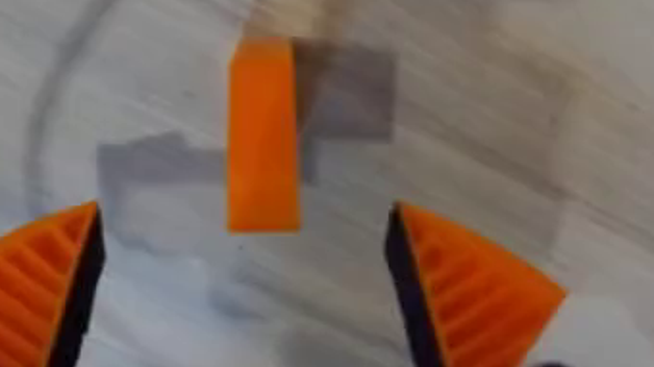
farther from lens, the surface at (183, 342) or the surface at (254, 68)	the surface at (183, 342)
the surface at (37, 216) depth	0.27 m
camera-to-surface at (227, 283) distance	0.29 m
